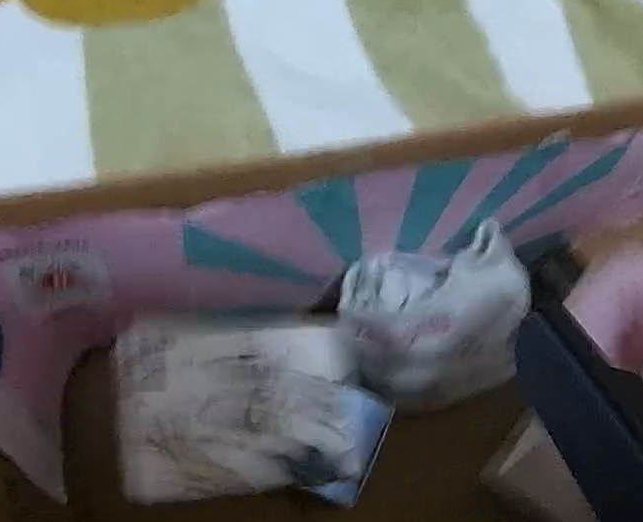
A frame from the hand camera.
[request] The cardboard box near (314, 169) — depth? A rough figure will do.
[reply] 15 centimetres
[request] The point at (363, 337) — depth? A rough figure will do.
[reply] 19 centimetres
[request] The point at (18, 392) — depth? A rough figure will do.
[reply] 16 centimetres
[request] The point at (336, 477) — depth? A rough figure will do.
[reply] 18 centimetres
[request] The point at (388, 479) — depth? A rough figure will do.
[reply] 21 centimetres
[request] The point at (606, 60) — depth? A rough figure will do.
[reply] 33 centimetres
